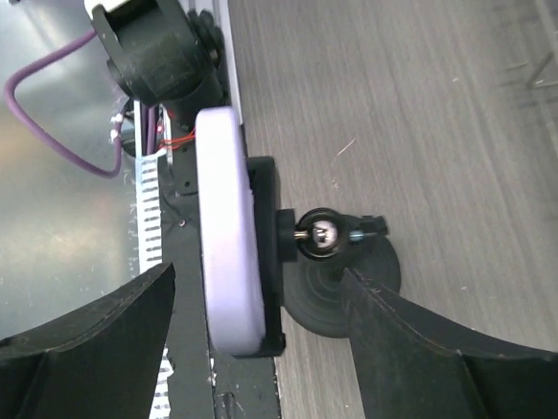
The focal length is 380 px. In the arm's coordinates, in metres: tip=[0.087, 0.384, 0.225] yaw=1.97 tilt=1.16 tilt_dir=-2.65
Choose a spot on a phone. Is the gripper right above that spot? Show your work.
Phone: at (232, 240)
Spot straight below the gripper: (256, 275)
Offset right in the image: about 0.005 m (measured in the arm's xy plane; from this camera angle, the point appears left of the landing spot)
Offset up in the image: about 0.001 m
Image right, in the arm's axes = (cos(yaw), sin(yaw)) = (cos(1.97), sin(1.97)) = (-0.389, 0.921)
Image up, in the arm's axes = (-sin(yaw), cos(yaw)) = (-0.921, -0.389)
Move = offset right * image right + offset up * image up = 0.005 * (-0.389, 0.921) + 0.001 * (-0.921, -0.389) = (-0.003, 0.004) m
Target = tip + move = (0.087, 0.384) + (-0.003, 0.004) = (0.084, 0.388) m
Length of the move = sqrt((-0.003)^2 + 0.004^2) = 0.005 m
Lined up (within 0.02 m)? 0.005 < 0.02, so yes
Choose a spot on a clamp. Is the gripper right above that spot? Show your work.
Clamp: at (267, 251)
Spot straight below the gripper: (256, 275)
Offset right in the image: about 0.003 m
Offset up in the image: about 0.012 m
Image right, in the arm's axes = (cos(yaw), sin(yaw)) = (cos(1.97), sin(1.97)) = (-0.389, 0.921)
Image up, in the arm's axes = (-sin(yaw), cos(yaw)) = (-0.921, -0.389)
Move = offset right * image right + offset up * image up = 0.003 * (-0.389, 0.921) + 0.012 * (-0.921, -0.389) = (-0.012, -0.002) m
Target = tip + move = (0.087, 0.384) + (-0.012, -0.002) = (0.075, 0.382) m
Length of the move = sqrt((-0.012)^2 + (-0.002)^2) = 0.012 m
Lined up (within 0.02 m)? 0.012 < 0.02, so yes
